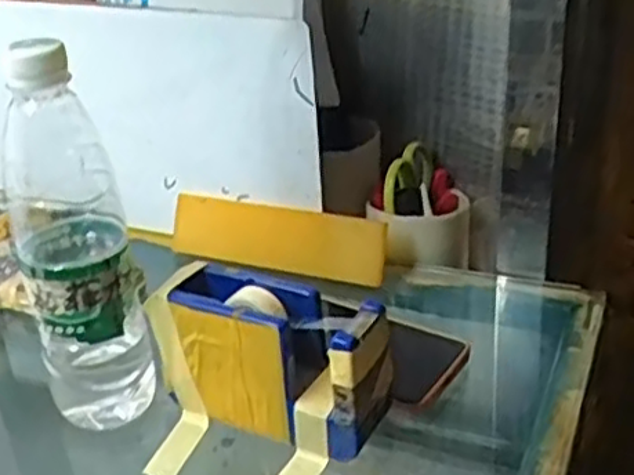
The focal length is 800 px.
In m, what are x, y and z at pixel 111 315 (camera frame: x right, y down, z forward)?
(-0.117, 0.044, 0.450)

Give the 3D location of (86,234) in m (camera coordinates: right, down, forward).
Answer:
(-0.141, -0.002, 0.485)

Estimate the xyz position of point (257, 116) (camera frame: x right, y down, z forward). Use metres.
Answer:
(-0.046, -0.093, 0.619)

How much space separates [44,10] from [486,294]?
422 millimetres

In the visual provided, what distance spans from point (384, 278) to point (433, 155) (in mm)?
128

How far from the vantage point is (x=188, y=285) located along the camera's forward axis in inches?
18.70

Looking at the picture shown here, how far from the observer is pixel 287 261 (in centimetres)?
64.4

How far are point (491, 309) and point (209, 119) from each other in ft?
0.88

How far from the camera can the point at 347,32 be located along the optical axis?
705 millimetres

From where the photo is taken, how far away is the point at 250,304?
0.44 meters

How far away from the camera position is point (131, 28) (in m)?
0.63

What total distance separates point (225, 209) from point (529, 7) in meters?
0.28

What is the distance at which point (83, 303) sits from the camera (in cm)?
43.7

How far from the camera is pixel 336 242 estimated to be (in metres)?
0.63

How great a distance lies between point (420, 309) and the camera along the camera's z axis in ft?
2.14

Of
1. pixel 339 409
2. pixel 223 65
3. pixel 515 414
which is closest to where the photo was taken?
pixel 339 409

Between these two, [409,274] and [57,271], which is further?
[409,274]

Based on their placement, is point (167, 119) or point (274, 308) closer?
point (274, 308)

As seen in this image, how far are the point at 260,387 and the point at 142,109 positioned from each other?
30.8 centimetres

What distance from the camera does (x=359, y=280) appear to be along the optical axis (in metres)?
0.62

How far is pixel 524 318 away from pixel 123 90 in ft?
1.21

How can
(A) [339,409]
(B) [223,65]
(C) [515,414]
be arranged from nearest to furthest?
(A) [339,409]
(B) [223,65]
(C) [515,414]

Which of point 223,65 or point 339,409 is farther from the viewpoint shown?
point 223,65
